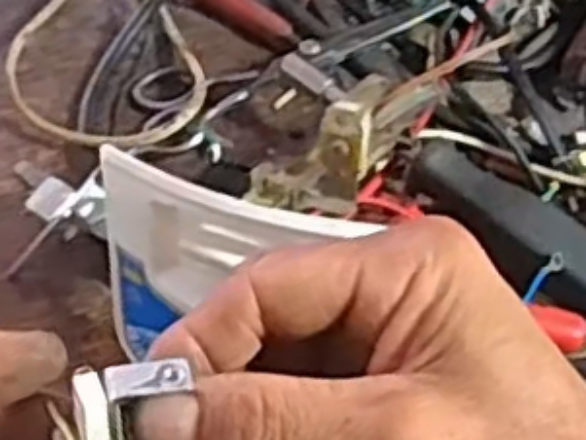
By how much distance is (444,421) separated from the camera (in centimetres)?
24.4

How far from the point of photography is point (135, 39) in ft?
1.57

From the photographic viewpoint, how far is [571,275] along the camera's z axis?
15.03 inches

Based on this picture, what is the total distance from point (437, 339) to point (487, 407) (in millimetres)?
20

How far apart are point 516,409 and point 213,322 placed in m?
0.07

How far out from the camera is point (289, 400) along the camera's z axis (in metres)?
0.25

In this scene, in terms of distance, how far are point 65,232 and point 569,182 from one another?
0.627 ft

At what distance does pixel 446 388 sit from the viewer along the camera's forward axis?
25.0cm

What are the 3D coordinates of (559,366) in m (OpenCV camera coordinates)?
(0.063, 0.035, 0.261)

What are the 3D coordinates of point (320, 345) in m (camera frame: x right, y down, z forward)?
(0.007, 0.032, 0.288)

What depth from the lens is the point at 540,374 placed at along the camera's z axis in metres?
0.26

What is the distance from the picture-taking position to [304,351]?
28.8 cm

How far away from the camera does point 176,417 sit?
0.26 meters

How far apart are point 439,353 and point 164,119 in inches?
8.40

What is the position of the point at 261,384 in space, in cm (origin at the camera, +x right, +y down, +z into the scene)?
(-0.7, 3.8, 25.4)

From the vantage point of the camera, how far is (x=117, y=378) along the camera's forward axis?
0.26 metres
